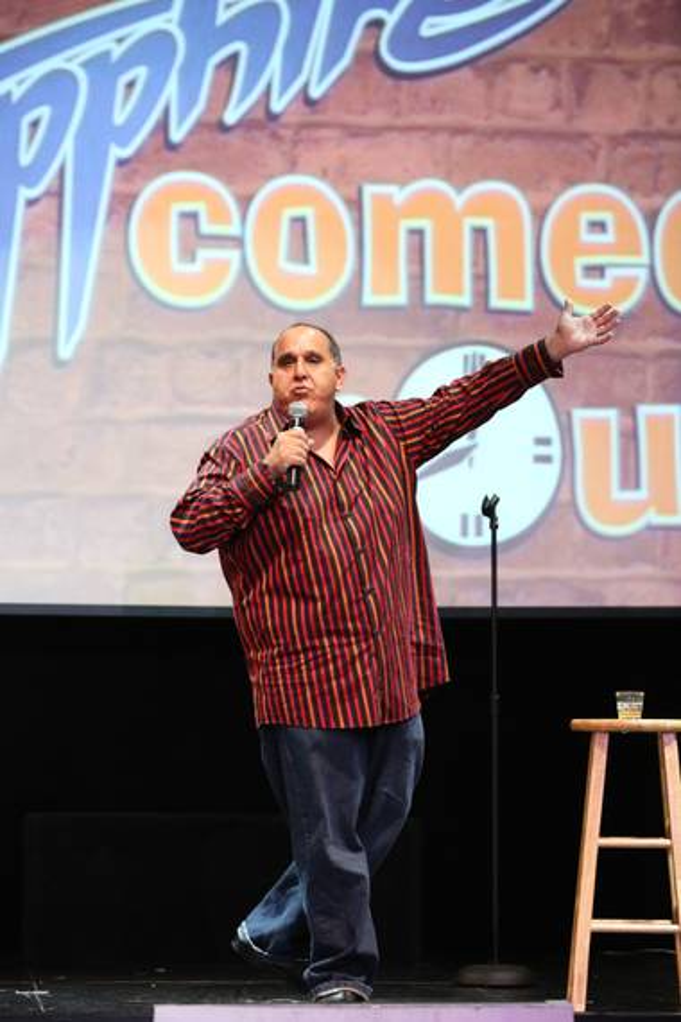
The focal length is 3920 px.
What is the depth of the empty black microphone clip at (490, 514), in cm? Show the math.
Edges: (493, 494), (490, 529)
Real span ≈ 7.8 cm
Apparent span = √((493 − 490)² + (529 − 494)²) = 35 px
Depth = focal length × real span ÷ apparent span = 3920 × 7.8 ÷ 35 = 873.6 cm
